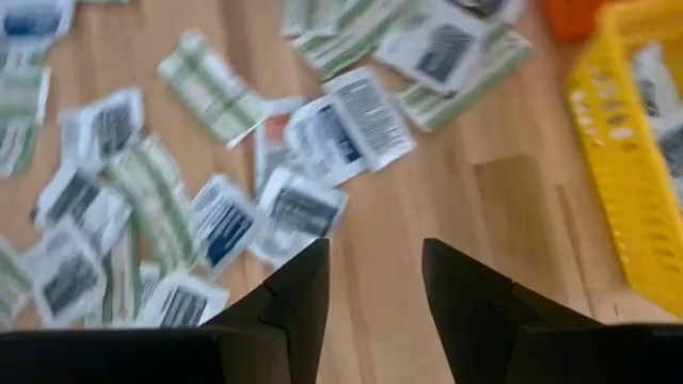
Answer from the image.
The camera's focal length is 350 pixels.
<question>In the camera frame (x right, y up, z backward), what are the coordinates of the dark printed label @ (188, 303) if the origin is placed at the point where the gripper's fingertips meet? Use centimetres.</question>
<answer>(-10.2, -4.5, -8.9)</answer>
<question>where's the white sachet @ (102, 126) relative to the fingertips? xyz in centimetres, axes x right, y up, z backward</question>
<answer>(-16.2, 6.0, -10.5)</answer>
